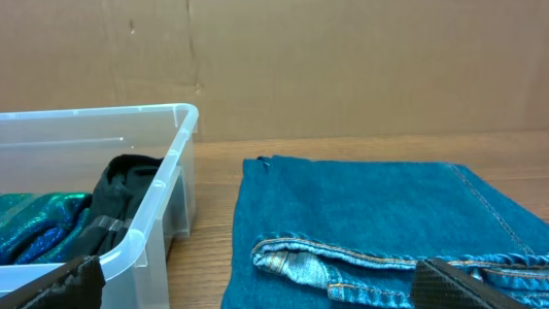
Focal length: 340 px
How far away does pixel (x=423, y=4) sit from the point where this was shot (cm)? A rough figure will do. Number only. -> 57
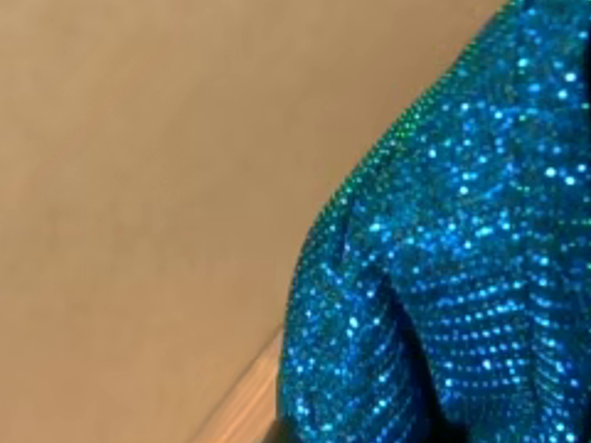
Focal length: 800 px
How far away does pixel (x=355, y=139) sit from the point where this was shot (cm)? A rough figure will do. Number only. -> 52
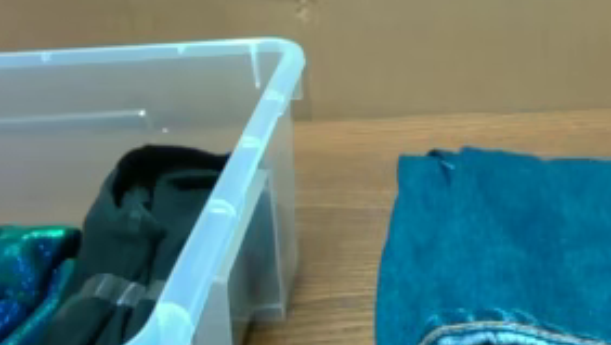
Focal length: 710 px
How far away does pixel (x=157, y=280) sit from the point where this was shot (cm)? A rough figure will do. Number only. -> 30
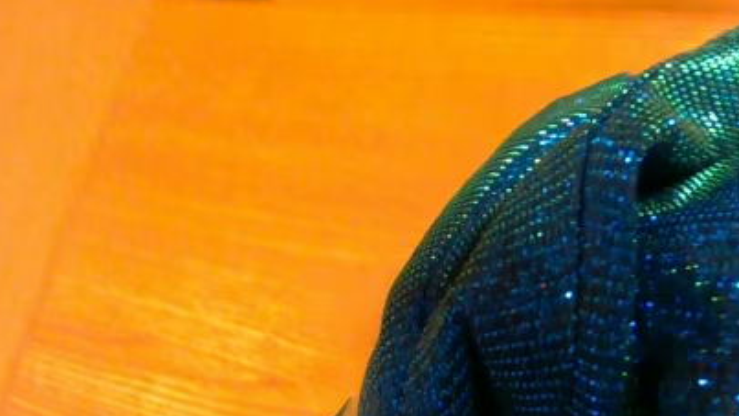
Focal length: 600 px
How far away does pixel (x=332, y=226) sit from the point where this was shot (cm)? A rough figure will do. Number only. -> 38
